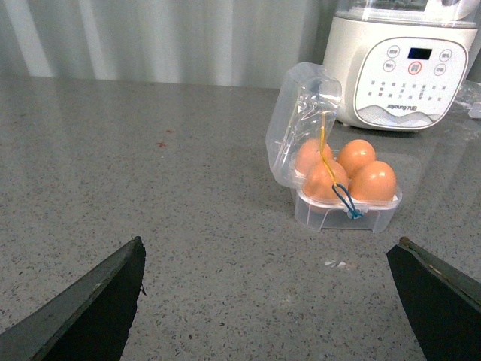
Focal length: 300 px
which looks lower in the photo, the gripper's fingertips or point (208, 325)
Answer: Point (208, 325).
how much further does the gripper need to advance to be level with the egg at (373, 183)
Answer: 152mm.
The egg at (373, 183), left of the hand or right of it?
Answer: Right.
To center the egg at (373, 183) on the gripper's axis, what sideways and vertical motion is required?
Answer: 109mm right, 62mm down.
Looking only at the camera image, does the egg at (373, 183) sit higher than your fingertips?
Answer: Yes.
